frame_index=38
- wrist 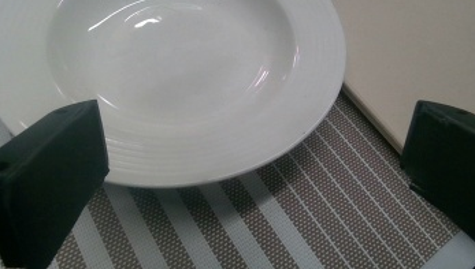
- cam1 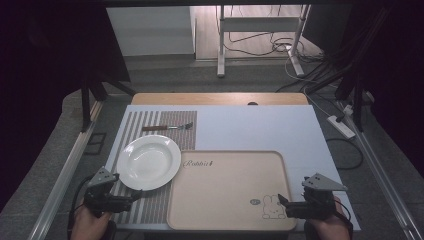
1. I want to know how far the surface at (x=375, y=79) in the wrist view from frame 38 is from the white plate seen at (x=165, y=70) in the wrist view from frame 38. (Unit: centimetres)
about 14.9cm
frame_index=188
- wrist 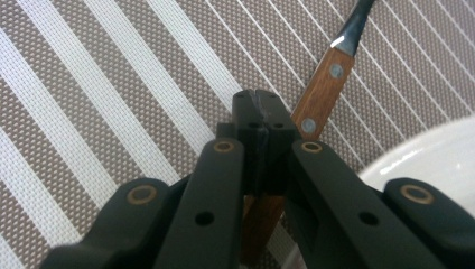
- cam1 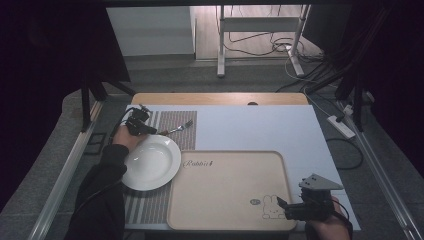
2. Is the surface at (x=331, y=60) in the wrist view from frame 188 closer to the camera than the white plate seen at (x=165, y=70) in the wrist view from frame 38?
yes
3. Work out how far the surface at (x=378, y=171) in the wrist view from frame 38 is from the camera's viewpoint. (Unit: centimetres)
about 18.4cm
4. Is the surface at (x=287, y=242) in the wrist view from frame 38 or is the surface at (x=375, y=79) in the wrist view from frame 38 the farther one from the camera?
the surface at (x=375, y=79) in the wrist view from frame 38
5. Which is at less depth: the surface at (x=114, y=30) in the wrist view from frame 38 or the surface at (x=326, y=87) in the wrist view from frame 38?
the surface at (x=326, y=87) in the wrist view from frame 38
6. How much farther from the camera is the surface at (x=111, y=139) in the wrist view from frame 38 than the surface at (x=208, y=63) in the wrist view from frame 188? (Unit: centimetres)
3.8cm
